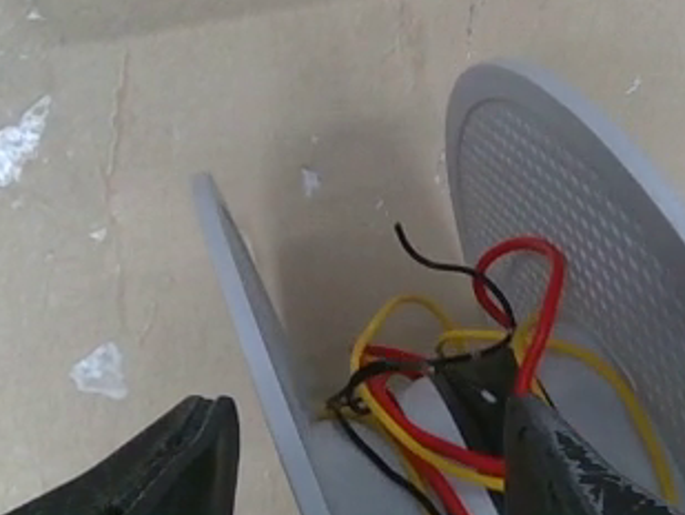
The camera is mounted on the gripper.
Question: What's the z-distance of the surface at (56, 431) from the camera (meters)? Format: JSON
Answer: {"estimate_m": 0.295}

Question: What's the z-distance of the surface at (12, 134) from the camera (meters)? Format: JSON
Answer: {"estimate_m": 0.280}

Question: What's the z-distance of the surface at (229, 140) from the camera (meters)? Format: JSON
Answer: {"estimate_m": 0.288}

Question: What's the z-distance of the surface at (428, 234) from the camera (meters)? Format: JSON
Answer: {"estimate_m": 0.300}

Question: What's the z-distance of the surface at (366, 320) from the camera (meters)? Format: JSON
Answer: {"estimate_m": 0.302}

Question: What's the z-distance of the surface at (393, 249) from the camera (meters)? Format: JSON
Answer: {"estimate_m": 0.300}

